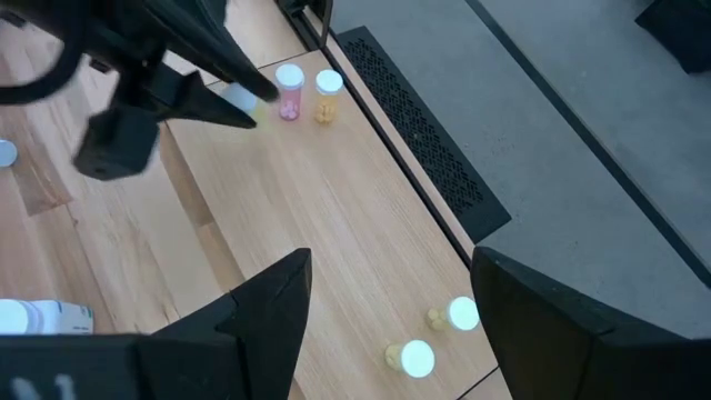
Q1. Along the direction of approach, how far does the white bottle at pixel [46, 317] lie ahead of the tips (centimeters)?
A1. 12.9 centimeters.

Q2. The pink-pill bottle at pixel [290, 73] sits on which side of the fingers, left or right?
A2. Left.

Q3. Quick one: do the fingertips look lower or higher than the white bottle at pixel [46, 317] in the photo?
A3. Higher.

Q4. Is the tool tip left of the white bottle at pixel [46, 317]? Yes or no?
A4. No.

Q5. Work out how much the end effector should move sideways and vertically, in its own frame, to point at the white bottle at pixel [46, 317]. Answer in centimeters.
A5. 25.2 centimeters to the left, 12.3 centimeters down.

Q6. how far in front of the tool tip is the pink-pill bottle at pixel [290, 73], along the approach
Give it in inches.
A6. 10.8 inches.

